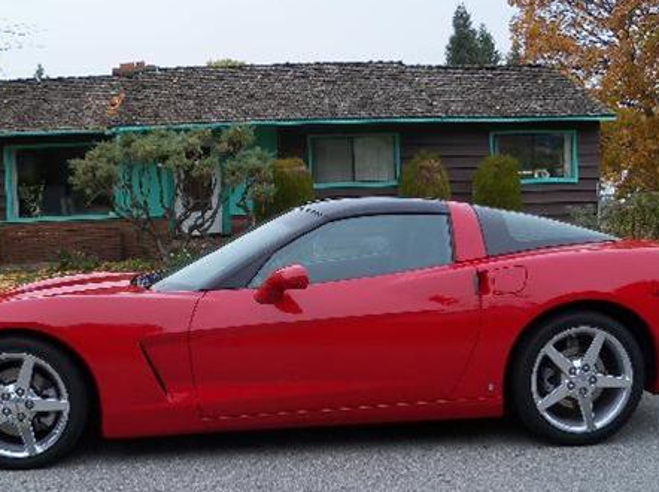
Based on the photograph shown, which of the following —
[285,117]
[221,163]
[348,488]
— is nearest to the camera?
[348,488]

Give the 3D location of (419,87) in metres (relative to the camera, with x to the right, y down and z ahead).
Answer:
(1.92, -3.38, 22.15)

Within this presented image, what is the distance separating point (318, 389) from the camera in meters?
5.16

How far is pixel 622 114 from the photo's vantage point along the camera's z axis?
1108 inches

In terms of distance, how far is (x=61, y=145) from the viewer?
70.2 feet

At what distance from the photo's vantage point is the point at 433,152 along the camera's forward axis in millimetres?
21424

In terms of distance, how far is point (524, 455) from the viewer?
17.0 ft

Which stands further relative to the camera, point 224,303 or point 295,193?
point 295,193

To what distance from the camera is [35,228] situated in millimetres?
21251

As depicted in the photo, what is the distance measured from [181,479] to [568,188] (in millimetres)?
18260

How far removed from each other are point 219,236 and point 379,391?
15607 mm

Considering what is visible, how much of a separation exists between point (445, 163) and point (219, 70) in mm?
5434

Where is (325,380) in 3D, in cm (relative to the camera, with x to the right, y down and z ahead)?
(-2, 68, 516)

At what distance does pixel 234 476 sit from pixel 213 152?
12.0m

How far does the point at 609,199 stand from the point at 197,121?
9.32 meters

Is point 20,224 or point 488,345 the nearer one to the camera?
point 488,345

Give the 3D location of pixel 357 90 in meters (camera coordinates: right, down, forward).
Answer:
(0.57, -3.26, 21.76)

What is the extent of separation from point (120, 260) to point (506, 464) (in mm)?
16701

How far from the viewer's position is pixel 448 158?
21.6 meters

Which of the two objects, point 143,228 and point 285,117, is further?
point 285,117

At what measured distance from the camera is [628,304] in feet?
17.7

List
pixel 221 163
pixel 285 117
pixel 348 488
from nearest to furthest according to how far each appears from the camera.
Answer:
pixel 348 488
pixel 221 163
pixel 285 117

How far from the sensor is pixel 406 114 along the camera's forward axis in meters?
20.7
